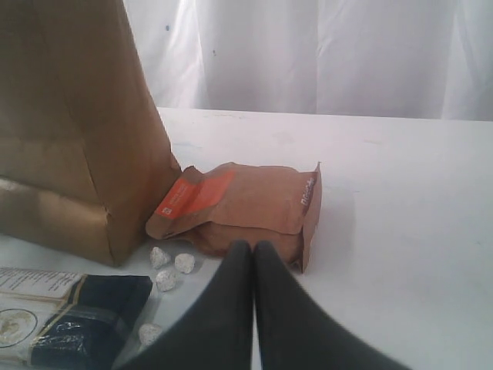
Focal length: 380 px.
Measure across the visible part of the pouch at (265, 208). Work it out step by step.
Physical span ≈ 17.3 cm
Edge pixels: (170, 189), (318, 219)
Span in pixels = √((318 - 170)² + (219 - 189)²) = 151 px
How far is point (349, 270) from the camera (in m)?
0.371
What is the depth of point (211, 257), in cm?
39.8
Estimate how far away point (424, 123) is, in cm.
66.7
